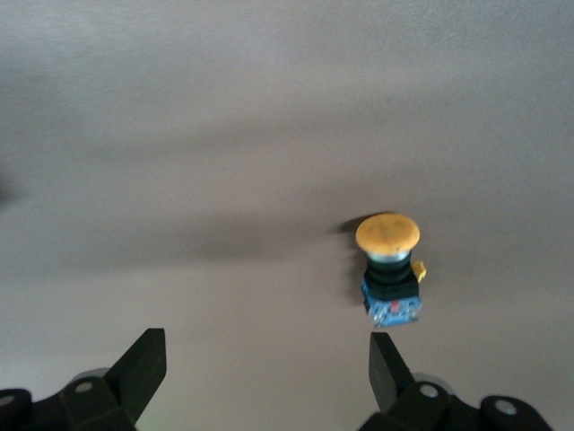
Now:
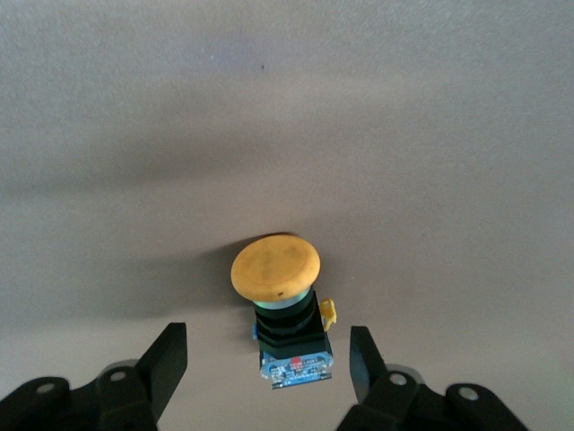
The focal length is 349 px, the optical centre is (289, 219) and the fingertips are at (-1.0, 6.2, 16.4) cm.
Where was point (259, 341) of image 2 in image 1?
[368, 289]
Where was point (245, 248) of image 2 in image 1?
[363, 222]
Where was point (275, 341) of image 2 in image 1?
[382, 288]
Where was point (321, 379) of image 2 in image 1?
[410, 322]
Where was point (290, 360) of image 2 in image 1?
[391, 303]
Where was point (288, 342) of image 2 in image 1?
[390, 289]
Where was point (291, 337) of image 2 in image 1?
[393, 285]
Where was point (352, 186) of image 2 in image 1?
[438, 173]
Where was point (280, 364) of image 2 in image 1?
[383, 306]
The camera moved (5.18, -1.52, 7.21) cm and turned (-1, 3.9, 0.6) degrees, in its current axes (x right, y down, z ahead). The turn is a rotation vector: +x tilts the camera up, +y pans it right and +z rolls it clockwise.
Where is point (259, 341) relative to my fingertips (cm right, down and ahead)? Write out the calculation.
Same point in image 1: (368, 289)
Lens distortion: small
Corrected for the turn = (368, 289) rotated by (1, -3.9, -0.6) degrees = (344, 281)
Disparity in x = 344 - 259 = 85 px
Pixels from centre = 344 - 289 = 55 px
Depth = (focal length · move right - pixels from centre · move ahead) / disparity = (349 · 5.18 - 55 · 7.21) / 85 = (1807.82 - 396.55) / 85 = 1411.27 / 85 = 16.6 cm
Right of the camera = (x - centre x) · depth / focal length = (259 - 289) · 16.6 / 349 = -1.4 cm
Down from the camera = (y - centre y) · depth / focal length = (341 - 219) · 16.6 / 349 = 5.8 cm
Offset = (right, down, depth) - fingertips = (-1.4, 5.8, 16.6) - (-1.0, 6.2, 16.4) = (-0.4, -0.4, 0.2) cm
If I closed now, would that point be between the fingertips? yes
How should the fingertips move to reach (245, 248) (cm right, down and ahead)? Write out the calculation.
Same point in image 1: (363, 222)
Lens distortion: small
Corrected for the turn = (363, 222) rotated by (1, -3.9, -0.6) degrees = (338, 215)
Disparity in x = 338 - 245 = 93 px
Pixels from centre = 338 - 289 = 49 px
Depth = (focal length · move right - pixels from centre · move ahead) / disparity = (349 · 5.18 - 49 · 7.21) / 93 = (1807.82 - 353.29) / 93 = 1454.53 / 93 = 15.6 cm
Right of the camera = (x - centre x) · depth / focal length = (245 - 289) · 15.6 / 349 = -2.0 cm
Down from the camera = (y - centre y) · depth / focal length = (248 - 219) · 15.6 / 349 = 1.3 cm
Offset = (right, down, depth) - fingertips = (-2.0, 1.3, 15.6) - (-1.0, 6.2, 16.4) = (-1.0, -4.9, -0.8) cm
If I closed now, would that point be between the fingertips? no
